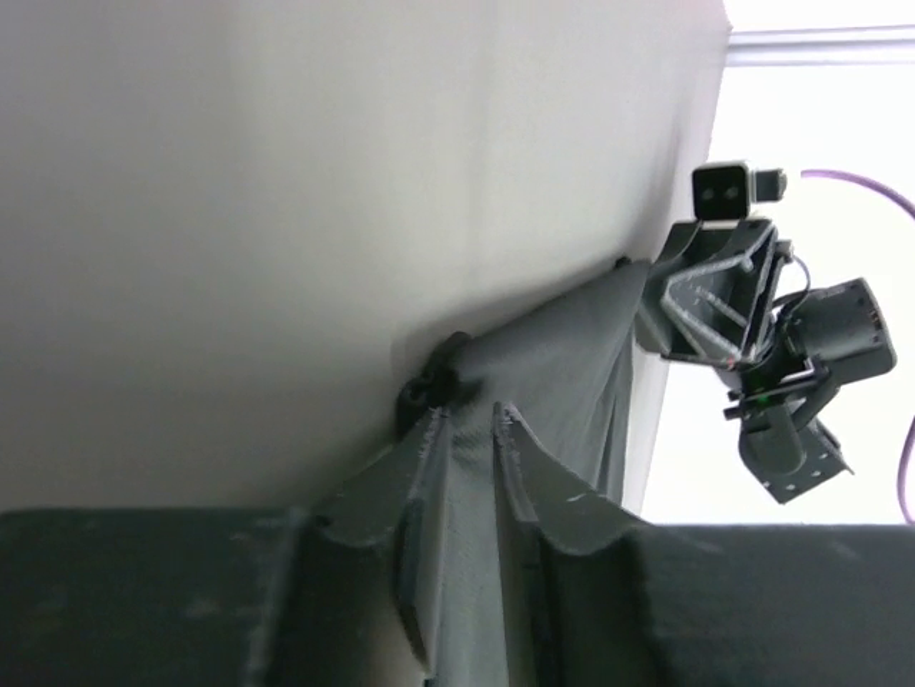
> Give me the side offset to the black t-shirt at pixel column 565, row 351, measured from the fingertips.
Around 3.9 cm right.
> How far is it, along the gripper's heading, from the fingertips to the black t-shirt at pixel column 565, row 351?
Around 6.3 cm to go.
